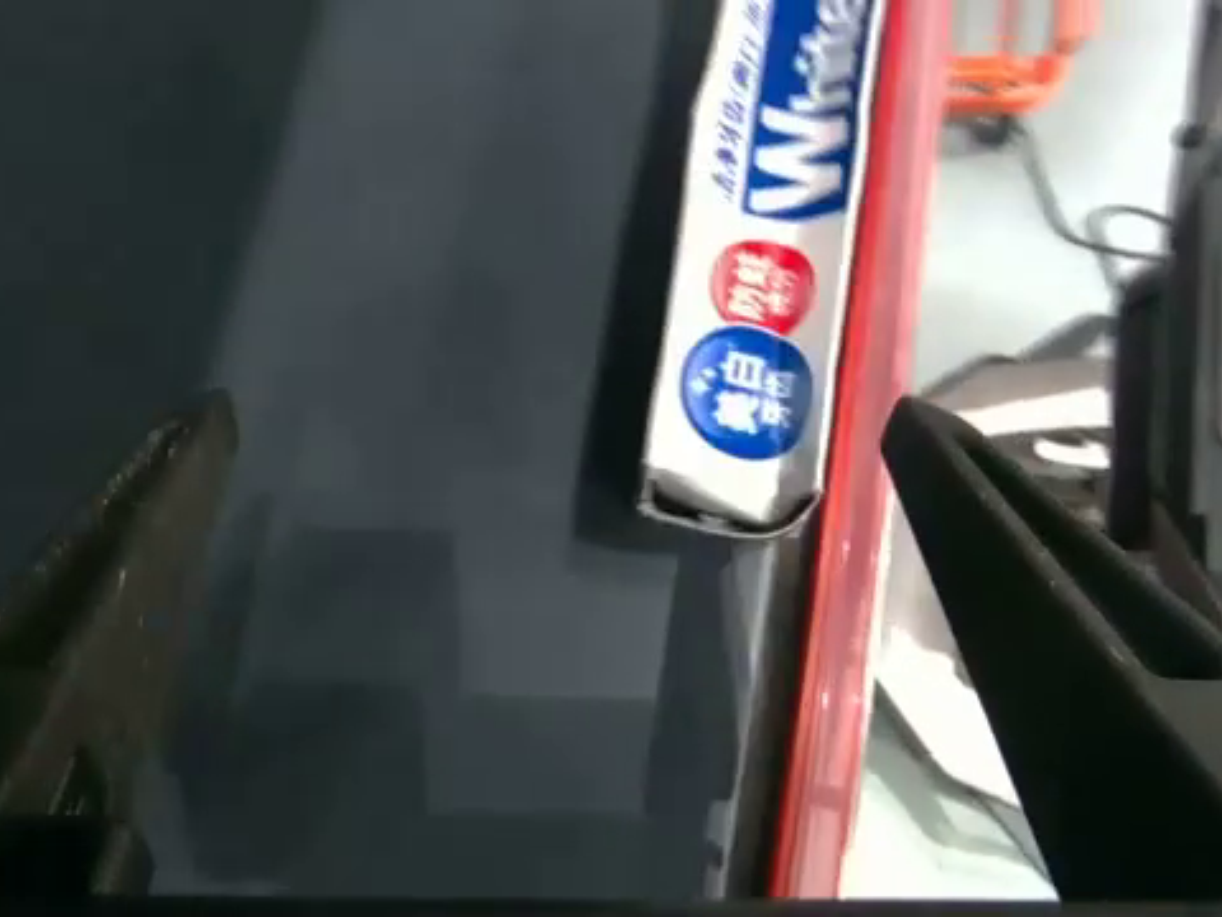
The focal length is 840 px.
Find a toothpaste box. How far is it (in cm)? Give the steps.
Pixel: (734, 462)
Edges: (677, 251), (846, 273)
Span in the image = √((846 - 677)² + (273 - 251)²) = 170 px
Actual span ≈ 3.7 cm
Distance = focal length × actual span / span in the image = 840 × 3.7 / 170 = 18.3 cm
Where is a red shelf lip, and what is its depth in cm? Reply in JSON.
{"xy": [910, 105], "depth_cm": 20.0}
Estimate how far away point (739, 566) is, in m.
0.17
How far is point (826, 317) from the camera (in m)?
0.17
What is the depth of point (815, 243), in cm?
18.0
